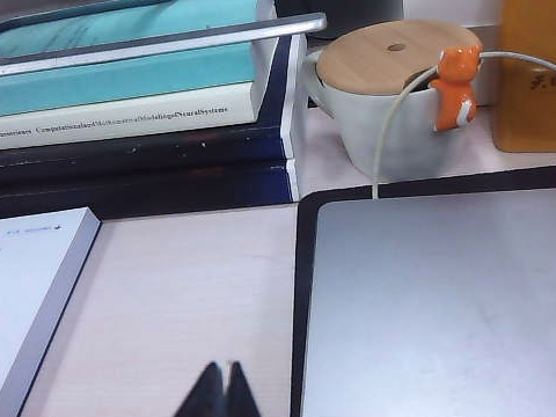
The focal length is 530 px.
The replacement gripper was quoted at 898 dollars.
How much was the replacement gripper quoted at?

898 dollars

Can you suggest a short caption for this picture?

A desk with books and a lidded mug

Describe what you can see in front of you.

You're looking at a pale desk with a flat silver panel resting on a black mat on the right and a white box or book on the left. Behind them are a stack of books and a pale mug with a wooden lid. A white cable runs past the mug, with a small orange and white animal-shaped figure attached to it.

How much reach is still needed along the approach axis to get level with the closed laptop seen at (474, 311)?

10.1 centimetres.

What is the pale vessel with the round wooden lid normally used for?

Holding drinks

